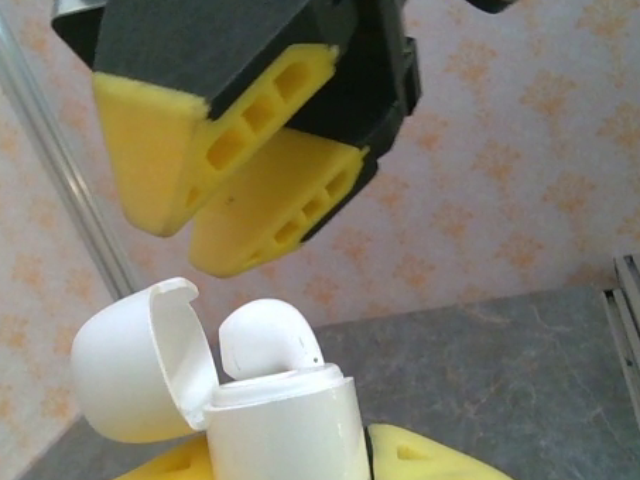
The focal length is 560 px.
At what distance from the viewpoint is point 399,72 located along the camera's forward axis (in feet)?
0.57

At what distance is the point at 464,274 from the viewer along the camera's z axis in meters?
0.76

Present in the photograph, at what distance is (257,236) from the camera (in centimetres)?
17.6

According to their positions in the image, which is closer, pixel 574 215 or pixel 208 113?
pixel 208 113

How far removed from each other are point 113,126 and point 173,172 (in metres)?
0.02

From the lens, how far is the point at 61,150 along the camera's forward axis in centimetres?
85.4

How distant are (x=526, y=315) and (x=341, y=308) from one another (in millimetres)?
281

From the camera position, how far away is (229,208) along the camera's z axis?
0.18 metres

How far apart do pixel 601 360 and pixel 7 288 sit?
0.74m

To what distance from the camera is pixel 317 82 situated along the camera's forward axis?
0.456 ft

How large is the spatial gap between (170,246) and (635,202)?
653mm

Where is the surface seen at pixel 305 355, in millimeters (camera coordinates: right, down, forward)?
(-2, 16, 76)

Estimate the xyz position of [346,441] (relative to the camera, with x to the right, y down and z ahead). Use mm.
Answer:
(3, 25, 68)

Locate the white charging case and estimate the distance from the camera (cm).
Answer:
[284,479], 6.4 cm

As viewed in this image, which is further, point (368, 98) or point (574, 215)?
point (574, 215)

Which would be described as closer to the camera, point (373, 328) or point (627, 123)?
point (627, 123)

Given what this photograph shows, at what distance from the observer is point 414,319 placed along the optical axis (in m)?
0.73

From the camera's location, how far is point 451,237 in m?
0.75
